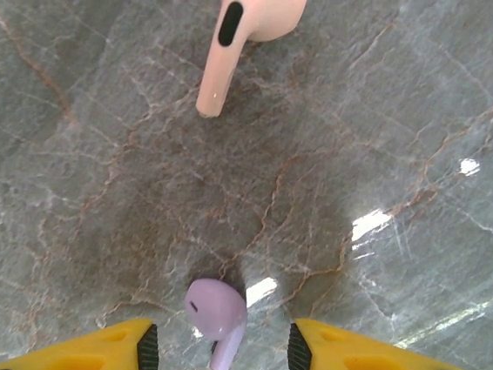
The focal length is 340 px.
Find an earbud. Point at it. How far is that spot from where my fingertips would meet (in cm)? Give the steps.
Where the fingertips would meet: pixel (223, 334), depth ≈ 9.3 cm
Earbud: pixel (217, 311), depth ≈ 8.8 cm
Forward = object depth - fingertip depth = 8.8 - 9.3 = -0.5 cm
Right of the fingertips ≈ -0.2 cm
Down from the fingertips ≈ -0.8 cm
Distance = √(forward² + right² + down²) = √((-0.5)² + (-0.2)² + (-0.8)²) = 1.0 cm
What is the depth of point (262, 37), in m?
0.070
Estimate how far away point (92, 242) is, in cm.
9.5
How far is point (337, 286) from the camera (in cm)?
9.5
